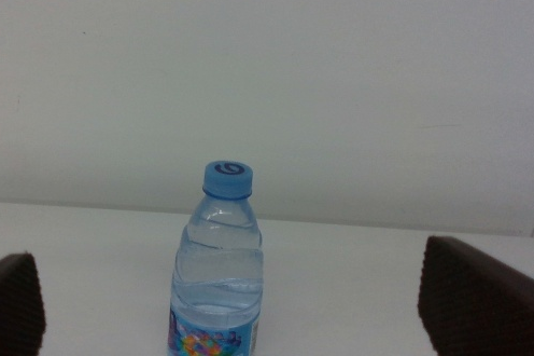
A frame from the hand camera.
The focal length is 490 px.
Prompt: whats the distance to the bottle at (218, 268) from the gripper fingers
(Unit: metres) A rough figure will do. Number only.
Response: 0.23

